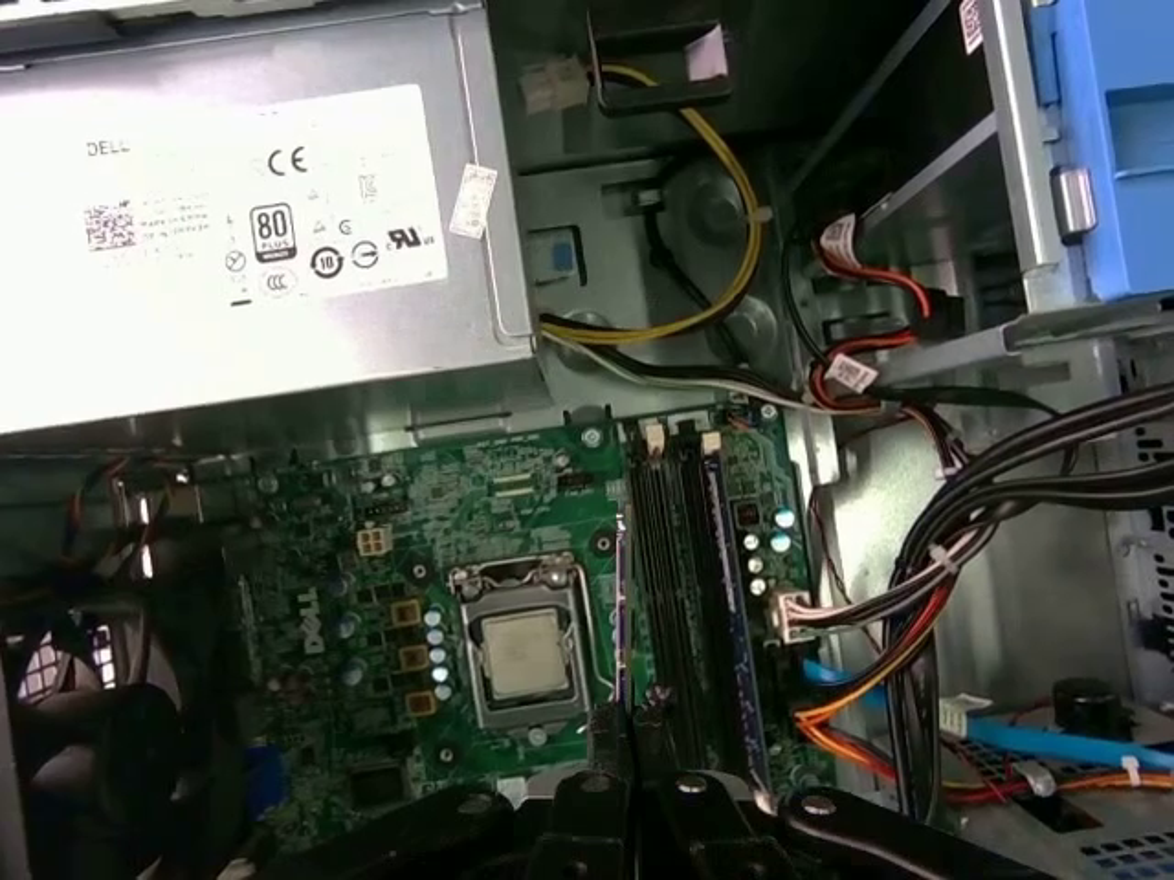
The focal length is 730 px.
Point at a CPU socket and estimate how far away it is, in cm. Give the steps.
Location: (527, 622)
Edge pixels: (514, 560), (539, 725)
Apparent size = √((539 − 514)² + (725 − 560)²) = 167 px
Physical size ≈ 6.6 cm
Depth = focal length × physical size ÷ apparent size = 730 × 6.6 ÷ 167 = 28.9 cm
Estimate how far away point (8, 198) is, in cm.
15.1
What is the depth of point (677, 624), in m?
0.29
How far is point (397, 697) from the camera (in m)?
0.29
